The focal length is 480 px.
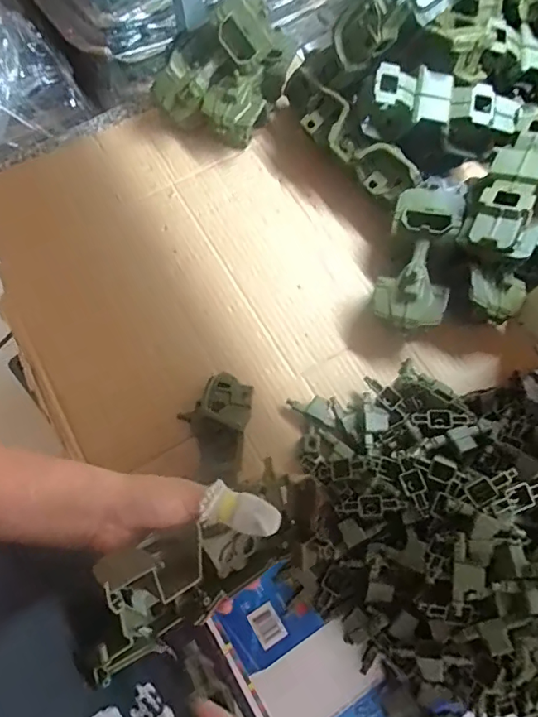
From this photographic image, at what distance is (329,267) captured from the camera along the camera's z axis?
0.599 metres

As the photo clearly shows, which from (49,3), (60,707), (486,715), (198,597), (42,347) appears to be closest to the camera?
(60,707)

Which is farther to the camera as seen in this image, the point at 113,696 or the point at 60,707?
the point at 113,696

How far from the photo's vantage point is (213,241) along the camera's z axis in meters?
0.624

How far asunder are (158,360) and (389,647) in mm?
382

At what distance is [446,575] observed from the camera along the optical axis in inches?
15.98

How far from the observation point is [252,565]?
13.33 inches

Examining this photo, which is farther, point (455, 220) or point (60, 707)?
point (455, 220)

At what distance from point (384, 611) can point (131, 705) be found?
10.36 inches

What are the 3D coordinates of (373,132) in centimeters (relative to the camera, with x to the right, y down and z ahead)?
(12.9, -27.8, 59.0)

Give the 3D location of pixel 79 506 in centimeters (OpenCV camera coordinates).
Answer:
(-11.7, 9.2, 29.8)

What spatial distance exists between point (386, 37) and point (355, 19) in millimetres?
41

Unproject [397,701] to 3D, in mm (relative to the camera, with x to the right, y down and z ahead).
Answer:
(116, 308, 432)

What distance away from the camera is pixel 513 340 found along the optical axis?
569mm

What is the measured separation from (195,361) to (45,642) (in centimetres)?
36.3

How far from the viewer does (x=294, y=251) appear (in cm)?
61.1

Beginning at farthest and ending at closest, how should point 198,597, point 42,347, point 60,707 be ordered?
1. point 42,347
2. point 198,597
3. point 60,707

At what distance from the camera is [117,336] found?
59.6 cm

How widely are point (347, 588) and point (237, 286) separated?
0.360 meters

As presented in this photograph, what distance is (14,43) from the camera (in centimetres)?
109.4

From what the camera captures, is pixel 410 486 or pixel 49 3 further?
pixel 49 3

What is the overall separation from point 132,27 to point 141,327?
0.801 meters

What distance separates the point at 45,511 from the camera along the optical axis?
0.965ft
